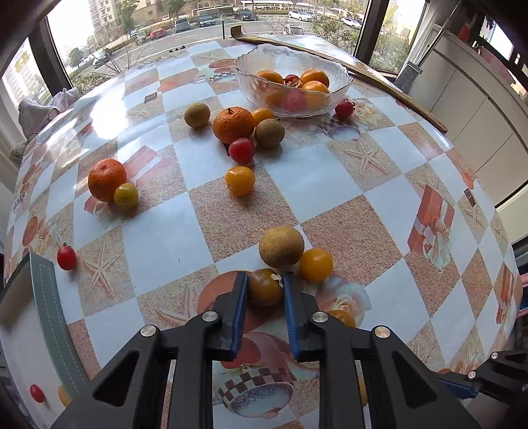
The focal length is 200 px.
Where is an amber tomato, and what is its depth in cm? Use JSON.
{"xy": [265, 286], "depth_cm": 10.9}
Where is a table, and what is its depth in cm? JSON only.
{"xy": [329, 185], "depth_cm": 16.0}
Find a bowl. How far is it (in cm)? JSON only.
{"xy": [292, 62], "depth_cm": 20.1}
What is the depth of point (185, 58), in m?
0.262
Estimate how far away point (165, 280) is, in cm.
12.5
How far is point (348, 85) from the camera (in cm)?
15.2
